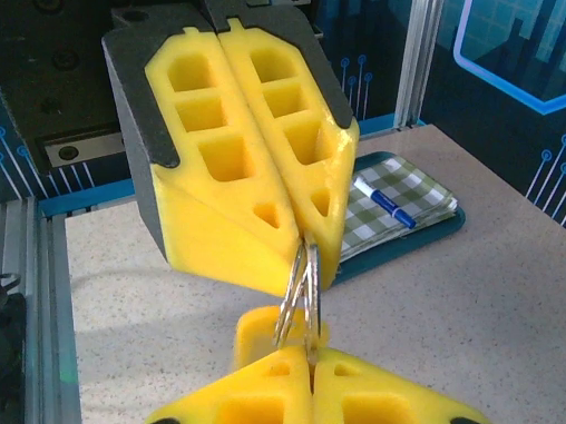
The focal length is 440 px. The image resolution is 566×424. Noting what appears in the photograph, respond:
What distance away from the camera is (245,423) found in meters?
0.074

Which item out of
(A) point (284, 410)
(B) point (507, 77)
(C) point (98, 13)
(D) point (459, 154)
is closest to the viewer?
(A) point (284, 410)

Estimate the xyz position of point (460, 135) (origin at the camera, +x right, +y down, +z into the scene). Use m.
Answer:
(0.342, -0.148, 0.819)

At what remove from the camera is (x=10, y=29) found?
0.108 meters

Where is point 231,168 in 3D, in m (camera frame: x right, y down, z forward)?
(-0.012, -0.010, 0.100)

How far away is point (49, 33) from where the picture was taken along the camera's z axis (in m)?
0.113

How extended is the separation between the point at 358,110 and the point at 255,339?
2.734 feet

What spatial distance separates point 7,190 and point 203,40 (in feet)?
2.437

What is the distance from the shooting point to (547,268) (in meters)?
0.593

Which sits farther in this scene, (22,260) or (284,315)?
(22,260)

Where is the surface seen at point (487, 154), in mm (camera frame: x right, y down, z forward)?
(369, -105, 766)

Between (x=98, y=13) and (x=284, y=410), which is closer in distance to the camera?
(x=284, y=410)

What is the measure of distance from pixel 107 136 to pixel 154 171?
67 mm

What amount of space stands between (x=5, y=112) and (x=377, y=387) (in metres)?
0.725

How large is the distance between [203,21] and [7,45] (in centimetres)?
4.8

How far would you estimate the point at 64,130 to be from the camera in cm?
13.5

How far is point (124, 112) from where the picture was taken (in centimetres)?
10.0

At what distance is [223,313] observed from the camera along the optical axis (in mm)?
557

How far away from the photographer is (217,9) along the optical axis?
0.113 m

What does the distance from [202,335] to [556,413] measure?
1.326 ft

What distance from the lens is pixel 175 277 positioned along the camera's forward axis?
1.975ft

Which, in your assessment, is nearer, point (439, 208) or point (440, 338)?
point (440, 338)

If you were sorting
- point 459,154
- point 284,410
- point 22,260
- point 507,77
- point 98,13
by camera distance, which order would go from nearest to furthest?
point 284,410 < point 98,13 < point 22,260 < point 507,77 < point 459,154
